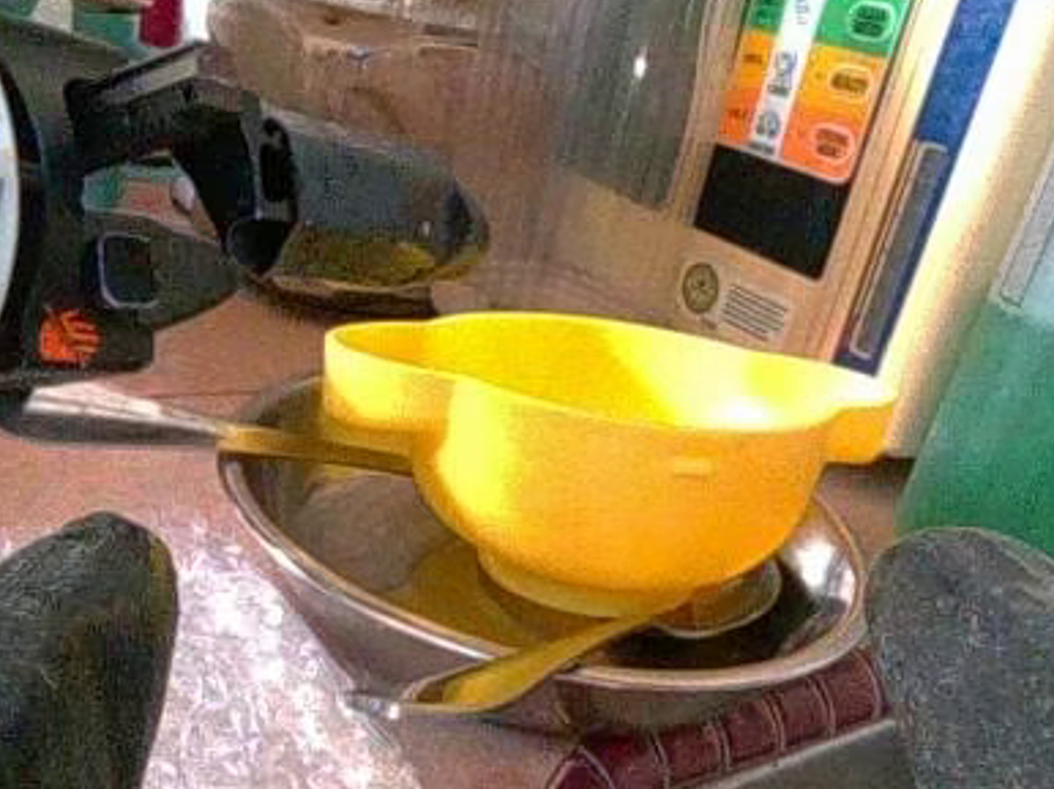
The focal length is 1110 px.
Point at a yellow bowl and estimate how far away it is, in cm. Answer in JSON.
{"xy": [623, 465], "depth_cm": 23.9}
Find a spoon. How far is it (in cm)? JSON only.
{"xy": [58, 416], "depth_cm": 22.1}
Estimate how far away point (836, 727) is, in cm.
28.2
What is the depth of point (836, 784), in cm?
28.8
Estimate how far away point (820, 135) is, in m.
0.38
